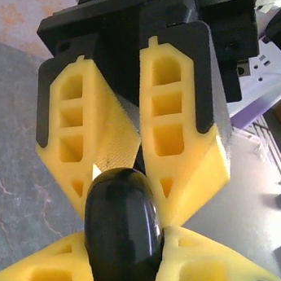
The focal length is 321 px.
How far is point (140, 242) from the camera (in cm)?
7.5
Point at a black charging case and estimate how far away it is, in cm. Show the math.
Position in the image: (122, 224)
Edges: (85, 244), (162, 244)
Apparent span = 162 - 85 = 77 px
Actual span ~ 1.9 cm
Depth = focal length * actual span / apparent span = 321 * 1.9 / 77 = 7.9 cm
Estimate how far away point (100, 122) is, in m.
0.123
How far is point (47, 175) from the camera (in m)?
0.519
